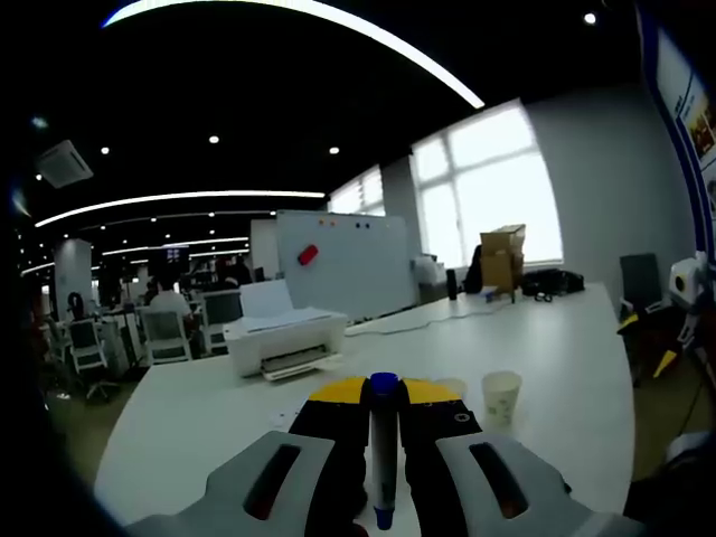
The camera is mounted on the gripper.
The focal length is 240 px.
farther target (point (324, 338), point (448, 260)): point (448, 260)
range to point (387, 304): 1.46 metres
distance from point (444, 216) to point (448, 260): 0.55 metres
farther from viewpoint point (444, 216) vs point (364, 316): point (444, 216)
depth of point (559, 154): 1.54 metres
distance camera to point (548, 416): 0.27 metres
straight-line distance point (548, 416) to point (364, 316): 1.12 metres
